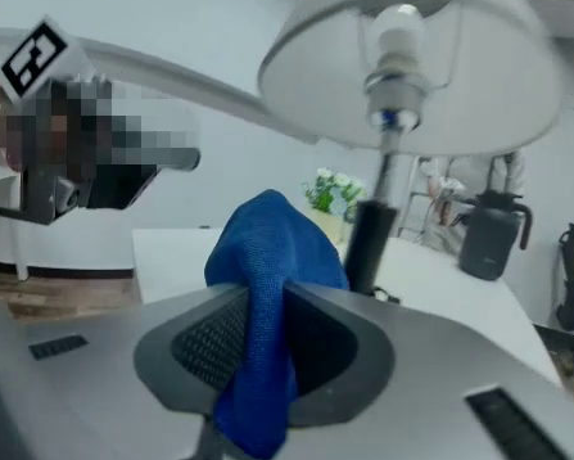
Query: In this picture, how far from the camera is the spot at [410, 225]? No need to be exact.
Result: About 77 in
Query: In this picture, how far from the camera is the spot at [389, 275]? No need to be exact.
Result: About 16 in
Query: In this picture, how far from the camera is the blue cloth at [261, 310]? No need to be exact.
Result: About 4 in
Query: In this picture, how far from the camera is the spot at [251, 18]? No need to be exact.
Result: About 38 in
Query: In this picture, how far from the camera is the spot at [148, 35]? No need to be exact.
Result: About 25 in
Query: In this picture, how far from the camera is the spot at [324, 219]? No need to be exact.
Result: About 19 in
